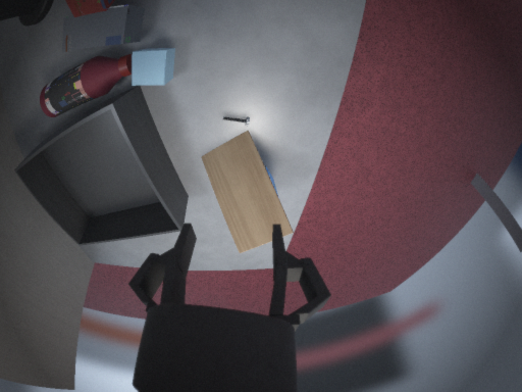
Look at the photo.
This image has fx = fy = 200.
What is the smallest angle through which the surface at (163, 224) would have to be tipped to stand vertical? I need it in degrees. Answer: 0 degrees.
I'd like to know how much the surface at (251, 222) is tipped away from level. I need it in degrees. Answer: 49 degrees.
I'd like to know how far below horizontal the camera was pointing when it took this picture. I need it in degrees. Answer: 46 degrees.
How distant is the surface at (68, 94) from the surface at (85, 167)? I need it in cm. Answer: 18.9 cm.
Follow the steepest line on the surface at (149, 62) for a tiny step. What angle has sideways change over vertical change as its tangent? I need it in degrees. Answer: 90 degrees.
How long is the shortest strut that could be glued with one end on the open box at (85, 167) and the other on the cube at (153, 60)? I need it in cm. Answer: 1.3 cm.
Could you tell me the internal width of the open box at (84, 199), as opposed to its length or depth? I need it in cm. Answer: 23.0 cm.
